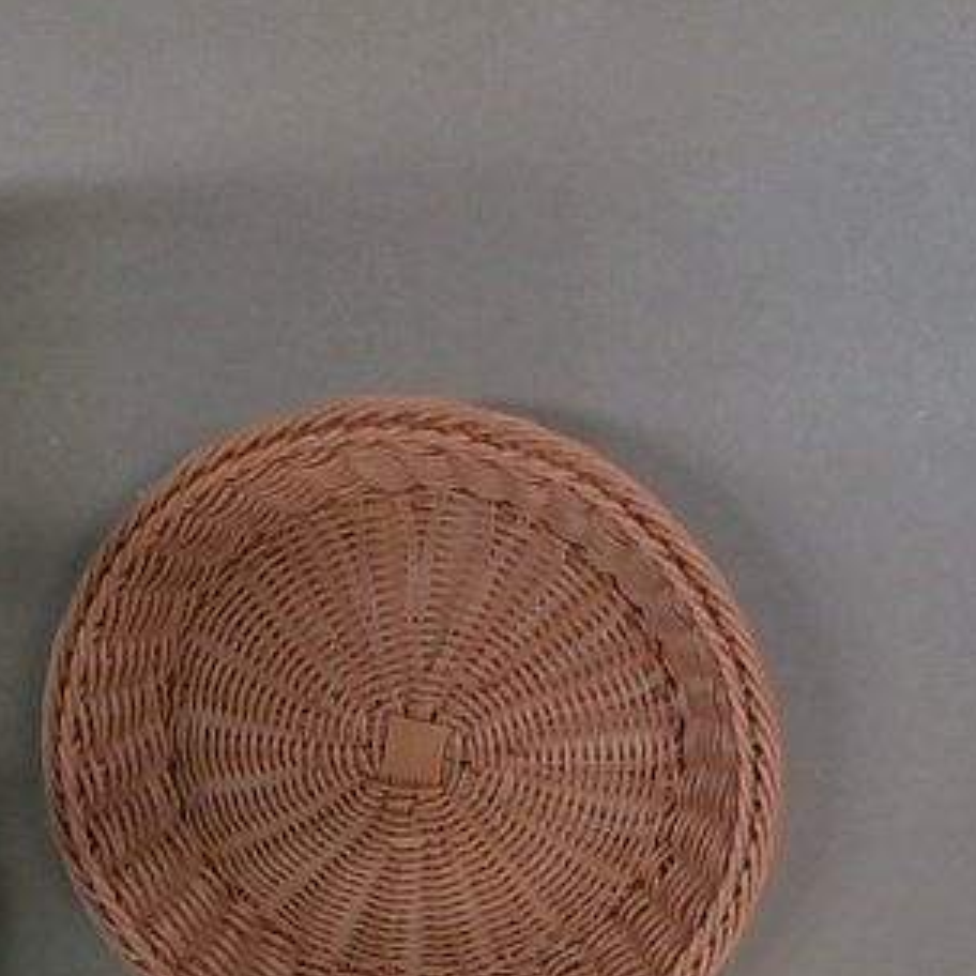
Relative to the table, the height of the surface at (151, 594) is 38 millimeters.
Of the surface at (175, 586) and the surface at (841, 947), the surface at (841, 947) is lower.
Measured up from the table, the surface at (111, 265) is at 0 millimeters.
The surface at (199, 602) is 17 millimeters above the table.
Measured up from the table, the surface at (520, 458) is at 59 millimeters.
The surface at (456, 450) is 57 millimeters above the table.
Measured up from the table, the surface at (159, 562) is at 43 millimeters.
